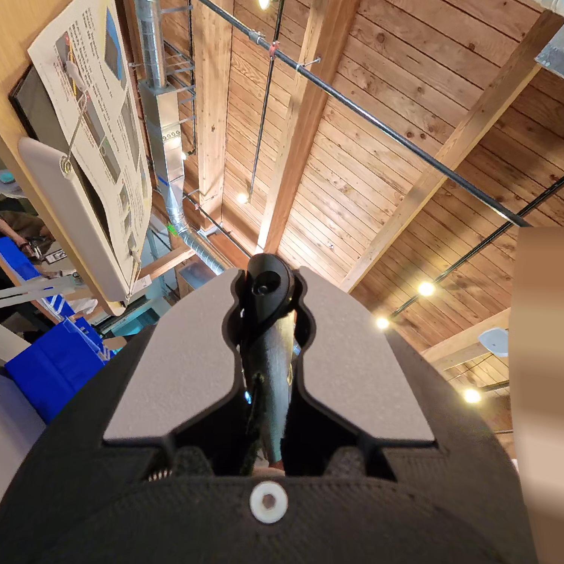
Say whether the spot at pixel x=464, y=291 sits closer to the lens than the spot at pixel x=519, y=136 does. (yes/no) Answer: no
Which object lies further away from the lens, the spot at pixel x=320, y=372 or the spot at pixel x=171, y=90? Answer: spot at pixel x=171, y=90
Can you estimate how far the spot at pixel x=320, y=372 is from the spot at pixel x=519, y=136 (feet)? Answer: 8.8
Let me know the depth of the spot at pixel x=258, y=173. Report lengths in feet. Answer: 13.0
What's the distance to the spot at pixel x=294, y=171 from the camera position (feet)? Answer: 10.8
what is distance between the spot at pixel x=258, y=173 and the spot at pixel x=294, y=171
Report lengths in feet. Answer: 2.7
